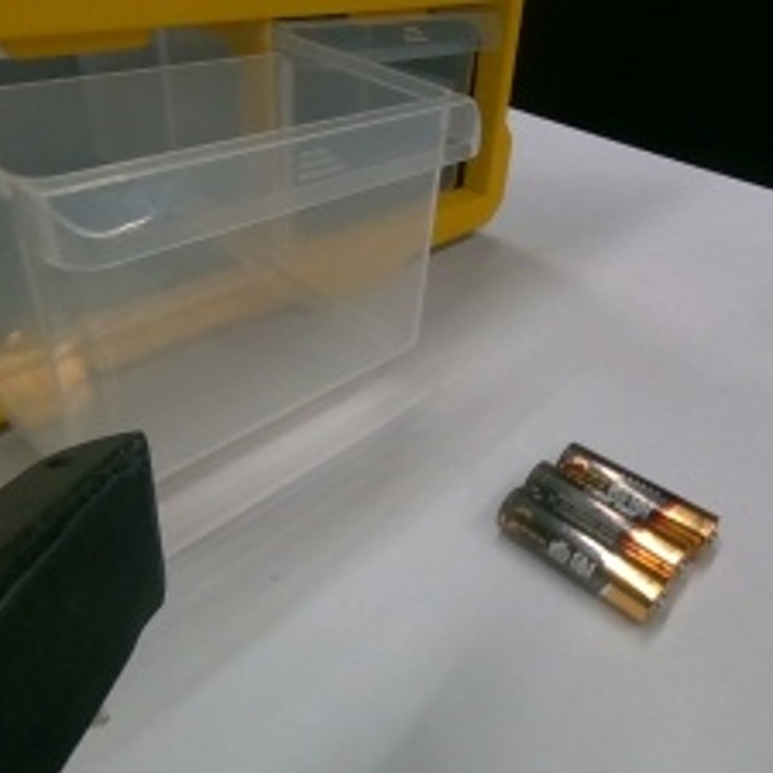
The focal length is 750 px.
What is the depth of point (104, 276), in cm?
14.3
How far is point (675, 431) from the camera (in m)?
0.265
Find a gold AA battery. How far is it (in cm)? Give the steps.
Location: (596, 568)
Edge pixels: (502, 504), (658, 610)
Span in the image = √((658 - 502)² + (610 - 504)²) = 189 px
Physical span ≈ 5.0 cm
Distance from the camera = focal length · physical span / span in the image = 750 · 5.0 / 189 = 19.8 cm
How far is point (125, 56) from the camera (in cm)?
21.0
